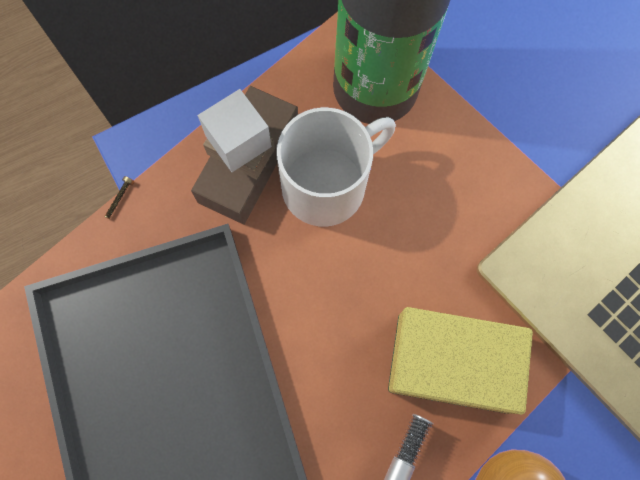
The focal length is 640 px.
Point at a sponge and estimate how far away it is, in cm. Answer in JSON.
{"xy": [461, 361], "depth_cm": 54.0}
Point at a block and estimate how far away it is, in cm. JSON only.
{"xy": [235, 130], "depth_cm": 52.2}
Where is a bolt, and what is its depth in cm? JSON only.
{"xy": [409, 450], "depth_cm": 53.0}
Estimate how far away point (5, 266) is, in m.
1.239
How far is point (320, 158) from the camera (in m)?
0.624
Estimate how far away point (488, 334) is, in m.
0.546
